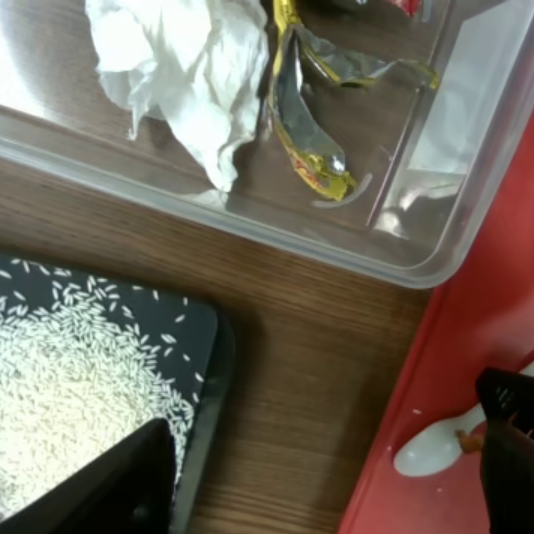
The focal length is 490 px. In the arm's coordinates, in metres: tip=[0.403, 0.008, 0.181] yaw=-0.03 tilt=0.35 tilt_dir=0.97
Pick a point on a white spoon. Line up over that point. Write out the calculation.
White spoon: pixel (429, 452)
Where the gripper would land: (265, 277)
Offset right in the image ≈ 0.105 m
Offset up in the image ≈ -0.118 m
Image right, in the arm's axes = (cos(yaw), sin(yaw)) = (cos(-0.03), sin(-0.03)) = (1.000, -0.030)
Image up, in the arm's axes = (-sin(yaw), cos(yaw)) = (0.030, 1.000)
Move = offset right × image right + offset up × image up = 0.105 × (1.000, -0.030) + (-0.118) × (0.030, 1.000) = (0.101, -0.121) m
New position = tip + move = (0.403, 0.008) + (0.101, -0.121) = (0.504, -0.113) m
Length of the move = √(0.101² + (-0.121)²) = 0.158 m
Already lined up (within 0.02 m)? 0.158 ≥ 0.02, so no
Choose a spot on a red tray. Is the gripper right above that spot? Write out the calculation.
Red tray: pixel (506, 308)
Where the gripper would land: (265, 277)
Offset right in the image ≈ 0.154 m
Offset up in the image ≈ -0.024 m
Image right, in the arm's axes = (cos(yaw), sin(yaw)) = (cos(-0.03), sin(-0.03)) = (1.000, -0.030)
Image up, in the arm's axes = (-sin(yaw), cos(yaw)) = (0.030, 1.000)
Move = offset right × image right + offset up × image up = 0.154 × (1.000, -0.030) + (-0.024) × (0.030, 1.000) = (0.153, -0.029) m
New position = tip + move = (0.403, 0.008) + (0.153, -0.029) = (0.556, -0.021) m
Length of the move = √(0.153² + (-0.029)²) = 0.156 m
Lined up (within 0.02 m)? 0.156 ≥ 0.02, so no
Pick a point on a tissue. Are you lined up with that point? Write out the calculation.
Tissue: pixel (179, 47)
Where the gripper would land: (265, 277)
Offset right in the image ≈ -0.039 m
Offset up in the image ≈ 0.114 m
Image right, in the arm's axes = (cos(yaw), sin(yaw)) = (cos(-0.03), sin(-0.03)) = (1.000, -0.030)
Image up, in the arm's axes = (-sin(yaw), cos(yaw)) = (0.030, 1.000)
Move = offset right × image right + offset up × image up = -0.039 × (1.000, -0.030) + 0.114 × (0.030, 1.000) = (-0.036, 0.115) m
New position = tip + move = (0.403, 0.008) + (-0.036, 0.115) = (0.367, 0.123) m
Length of the move = √((-0.036)² + 0.115²) = 0.121 m
Lined up (within 0.02 m)? 0.121 ≥ 0.02, so no
